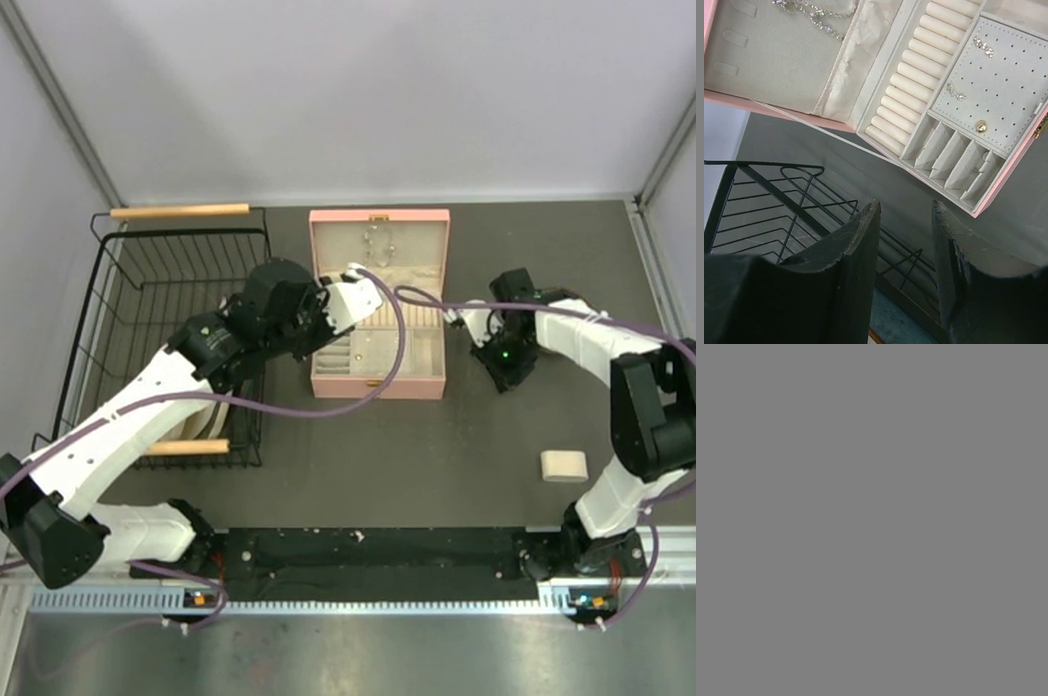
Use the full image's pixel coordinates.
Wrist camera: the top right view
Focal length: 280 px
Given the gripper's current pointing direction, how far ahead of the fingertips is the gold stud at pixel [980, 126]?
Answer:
129 mm
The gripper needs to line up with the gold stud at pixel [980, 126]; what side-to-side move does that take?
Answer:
74 mm to the right
